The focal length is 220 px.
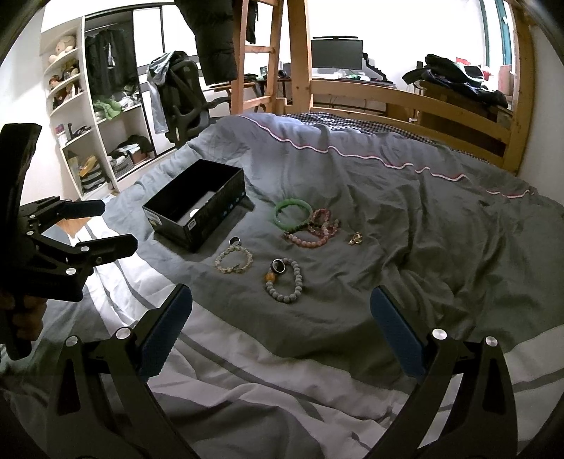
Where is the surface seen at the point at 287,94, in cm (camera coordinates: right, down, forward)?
(5.5, -147.1, 207.6)

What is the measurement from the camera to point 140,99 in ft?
5.227

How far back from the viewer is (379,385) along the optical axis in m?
0.169

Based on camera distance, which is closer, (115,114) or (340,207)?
(340,207)

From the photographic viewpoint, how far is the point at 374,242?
0.313m

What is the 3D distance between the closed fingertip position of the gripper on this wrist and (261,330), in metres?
0.123

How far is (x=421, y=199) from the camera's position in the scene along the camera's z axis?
356 mm

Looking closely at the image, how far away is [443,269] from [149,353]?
357 millimetres

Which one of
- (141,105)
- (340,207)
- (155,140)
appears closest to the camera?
(340,207)

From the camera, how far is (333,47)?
56.67 inches

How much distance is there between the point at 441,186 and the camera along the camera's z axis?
15.64 inches

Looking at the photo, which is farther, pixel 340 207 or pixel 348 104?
pixel 348 104

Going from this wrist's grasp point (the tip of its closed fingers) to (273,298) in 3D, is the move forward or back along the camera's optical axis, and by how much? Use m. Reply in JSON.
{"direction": "forward", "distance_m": 0.127}

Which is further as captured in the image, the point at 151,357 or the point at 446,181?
the point at 446,181

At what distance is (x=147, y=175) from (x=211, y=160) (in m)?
0.167

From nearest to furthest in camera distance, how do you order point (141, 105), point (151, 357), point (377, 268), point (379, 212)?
point (151, 357), point (377, 268), point (379, 212), point (141, 105)

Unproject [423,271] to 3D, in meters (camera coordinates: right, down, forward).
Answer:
(0.209, 0.063, 0.268)

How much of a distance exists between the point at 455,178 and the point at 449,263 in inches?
12.20

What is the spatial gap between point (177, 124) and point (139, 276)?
151.4 cm

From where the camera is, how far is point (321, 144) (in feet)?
1.941

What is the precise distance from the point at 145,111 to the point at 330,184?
7.346 ft

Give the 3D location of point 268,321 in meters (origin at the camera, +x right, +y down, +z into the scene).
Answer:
(-0.015, 0.101, 0.224)

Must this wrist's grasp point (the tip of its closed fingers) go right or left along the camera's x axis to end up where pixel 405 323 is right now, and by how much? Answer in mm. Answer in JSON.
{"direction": "right", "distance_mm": 49}

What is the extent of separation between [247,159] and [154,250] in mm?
297

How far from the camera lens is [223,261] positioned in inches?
12.83

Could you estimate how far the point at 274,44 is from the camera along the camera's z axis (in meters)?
0.772

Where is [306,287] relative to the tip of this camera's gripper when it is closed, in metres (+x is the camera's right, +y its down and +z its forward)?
(0.031, 0.039, 0.143)
